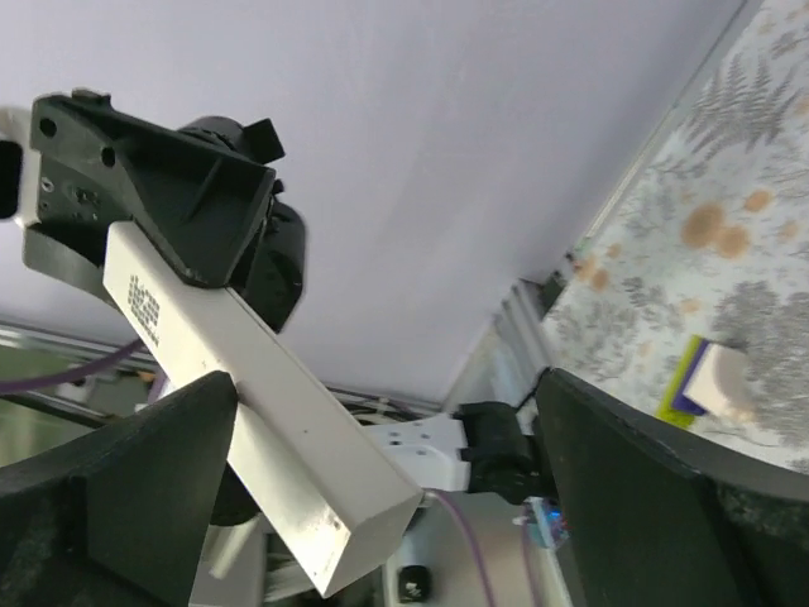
[request] Under 0.09 m from my fingertips to the white bar at (335, 496)? (Y/N)
[reply] Y
